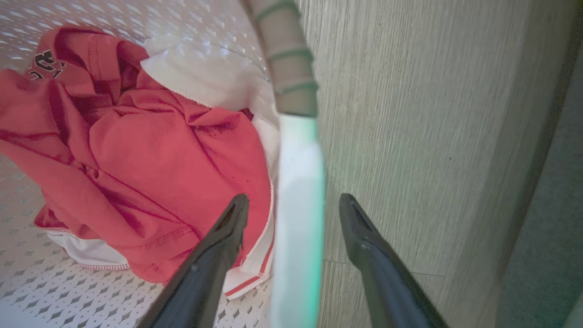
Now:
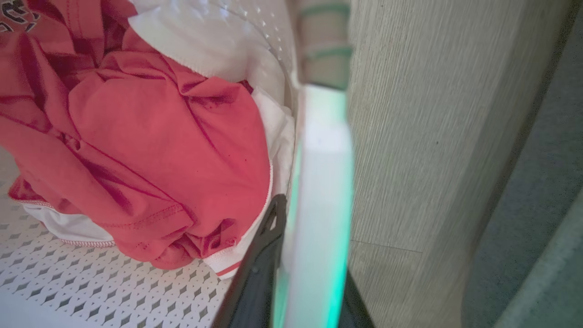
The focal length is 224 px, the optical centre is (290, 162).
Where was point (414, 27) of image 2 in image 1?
[415, 42]
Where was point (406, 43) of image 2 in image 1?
[407, 58]
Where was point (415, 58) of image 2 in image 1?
[418, 73]
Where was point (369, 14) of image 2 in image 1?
[367, 33]
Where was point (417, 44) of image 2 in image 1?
[420, 59]
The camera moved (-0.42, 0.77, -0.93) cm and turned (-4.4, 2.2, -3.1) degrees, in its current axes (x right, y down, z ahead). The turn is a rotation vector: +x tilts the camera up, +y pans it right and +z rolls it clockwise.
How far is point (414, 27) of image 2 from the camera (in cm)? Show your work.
In image 1: (415, 42)
Lens distortion: small
Without the rotation = (415, 42) rotated by (4.4, -2.2, 3.1) degrees = (416, 29)
Parallax in x = 416 − 414 = 2 px, too small to triangulate
Depth ≈ 18.3 cm
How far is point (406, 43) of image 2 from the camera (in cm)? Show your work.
In image 1: (407, 58)
Lens distortion: small
Without the rotation = (407, 58) rotated by (4.4, -2.2, 3.1) degrees = (406, 45)
Parallax in y = 45 − 43 = 2 px, too small to triangulate
Depth ≈ 18.8 cm
